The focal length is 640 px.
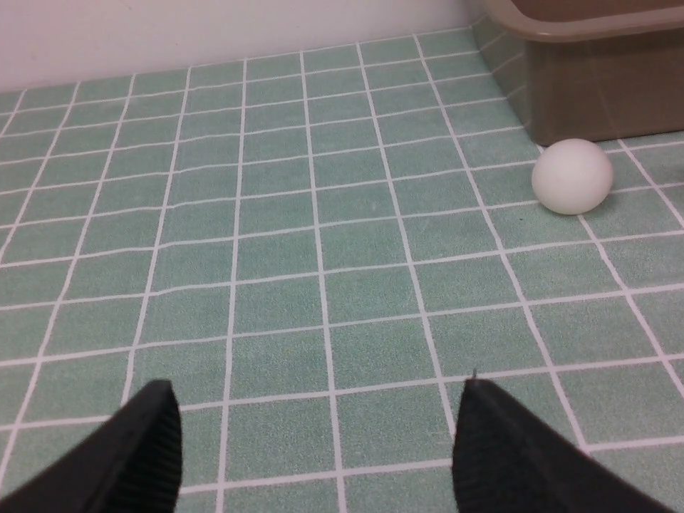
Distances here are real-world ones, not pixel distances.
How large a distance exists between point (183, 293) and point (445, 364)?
0.14 metres

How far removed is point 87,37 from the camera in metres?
0.54

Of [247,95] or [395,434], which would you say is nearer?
[395,434]

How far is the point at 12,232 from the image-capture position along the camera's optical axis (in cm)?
39.5

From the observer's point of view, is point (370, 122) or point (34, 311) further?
point (370, 122)

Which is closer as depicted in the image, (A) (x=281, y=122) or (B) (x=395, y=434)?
(B) (x=395, y=434)

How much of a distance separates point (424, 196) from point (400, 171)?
0.03 metres

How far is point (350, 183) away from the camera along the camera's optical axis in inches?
15.97

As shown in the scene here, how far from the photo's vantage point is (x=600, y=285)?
325 mm

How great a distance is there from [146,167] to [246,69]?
0.486 ft

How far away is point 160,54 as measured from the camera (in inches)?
21.77

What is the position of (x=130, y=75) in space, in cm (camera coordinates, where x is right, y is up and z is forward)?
(-18.3, 15.6, 55.0)

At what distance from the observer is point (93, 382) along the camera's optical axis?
11.86 inches

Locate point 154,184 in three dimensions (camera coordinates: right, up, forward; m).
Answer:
(-0.125, 0.048, 0.423)

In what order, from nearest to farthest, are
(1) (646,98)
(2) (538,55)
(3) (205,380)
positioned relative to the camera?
(3) (205,380), (2) (538,55), (1) (646,98)

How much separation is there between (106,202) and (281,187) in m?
0.12

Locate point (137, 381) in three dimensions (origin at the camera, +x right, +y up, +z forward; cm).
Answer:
(-9.7, -5.9, 30.0)

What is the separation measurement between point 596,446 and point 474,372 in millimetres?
56

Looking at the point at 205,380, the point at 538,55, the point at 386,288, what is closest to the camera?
the point at 205,380

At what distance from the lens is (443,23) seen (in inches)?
22.13

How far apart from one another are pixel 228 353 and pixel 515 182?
0.661ft

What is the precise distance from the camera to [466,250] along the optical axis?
13.81 inches

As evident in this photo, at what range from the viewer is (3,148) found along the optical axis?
1.557 ft
